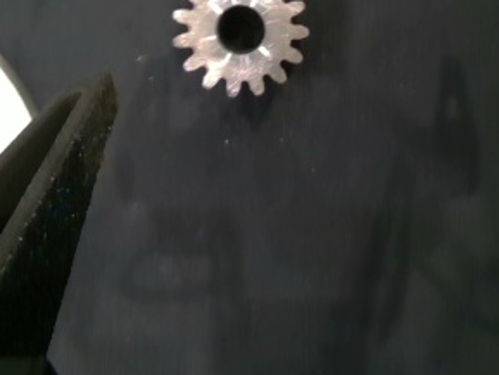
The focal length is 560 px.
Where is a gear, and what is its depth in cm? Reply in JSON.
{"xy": [244, 31], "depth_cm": 18.7}
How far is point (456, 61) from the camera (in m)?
0.201
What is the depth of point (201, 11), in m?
0.170
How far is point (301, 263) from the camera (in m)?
0.216
